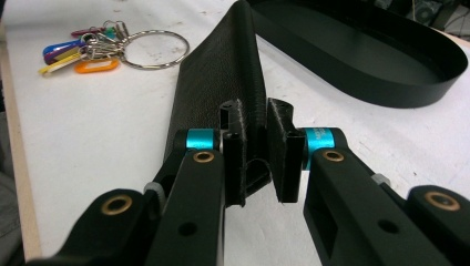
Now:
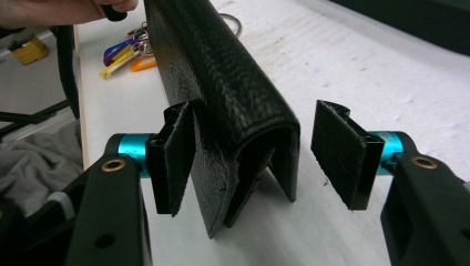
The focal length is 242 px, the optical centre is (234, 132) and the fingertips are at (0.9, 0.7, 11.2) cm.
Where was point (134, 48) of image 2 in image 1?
[81, 50]
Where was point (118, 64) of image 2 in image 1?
[61, 64]
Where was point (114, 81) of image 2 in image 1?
[55, 80]
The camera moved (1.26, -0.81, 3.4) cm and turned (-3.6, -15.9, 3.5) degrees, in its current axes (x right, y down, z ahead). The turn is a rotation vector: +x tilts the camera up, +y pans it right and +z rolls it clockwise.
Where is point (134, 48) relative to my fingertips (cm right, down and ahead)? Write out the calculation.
Same point in image 1: (81, 50)
Lens distortion: small
Corrected for the turn = (81, 50) rotated by (3.6, 15.9, -3.5) degrees = (156, 51)
Parallax in x = 156 - 134 = 22 px
Pixels from centre = 156 - 234 = -78 px
Depth = (focal length * move right - pixels from centre * move ahead) / parallax = (242 * 1.26 - (-78) * 3.4) / 22 = (304.92 - (-265.2)) / 22 = 570.12 / 22 = 25.9 cm
Right of the camera = (x - centre x) * depth / focal length = (134 - 234) * 25.9 / 242 = -10.7 cm
Down from the camera = (y - centre y) * depth / focal length = (48 - 132) * 25.9 / 242 = -9.0 cm
Offset = (right, down, depth) - fingertips = (-10.7, -9.0, 25.9) - (0.9, 0.7, 11.2) = (-11.6, -9.7, 14.7) cm
Would the fingertips close on that exact spot? no
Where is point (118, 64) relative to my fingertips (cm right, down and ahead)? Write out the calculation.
Same point in image 1: (61, 64)
Lens distortion: small
Corrected for the turn = (61, 64) rotated by (3.6, 15.9, -3.5) degrees = (142, 66)
Parallax in x = 142 - 118 = 24 px
Pixels from centre = 142 - 234 = -92 px
Depth = (focal length * move right - pixels from centre * move ahead) / parallax = (242 * 1.26 - (-92) * 3.4) / 24 = (304.92 - (-312.8)) / 24 = 617.72 / 24 = 25.7 cm
Right of the camera ≈ -12.6 cm
Down from the camera ≈ -7.3 cm
Offset = (right, down, depth) - fingertips = (-12.6, -7.3, 25.7) - (0.9, 0.7, 11.2) = (-13.5, -8.0, 14.5) cm
Would the fingertips close on that exact spot? no
